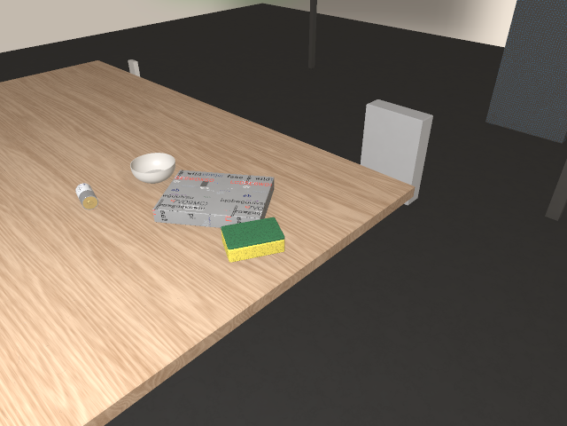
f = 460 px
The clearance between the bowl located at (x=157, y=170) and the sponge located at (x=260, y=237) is 25.5 centimeters.
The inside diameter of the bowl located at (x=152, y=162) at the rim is 9.8 centimeters.
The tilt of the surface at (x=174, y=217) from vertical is 0 deg.
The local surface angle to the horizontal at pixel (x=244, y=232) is 0 deg.
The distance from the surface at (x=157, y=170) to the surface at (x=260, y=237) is 40.1 centimeters.
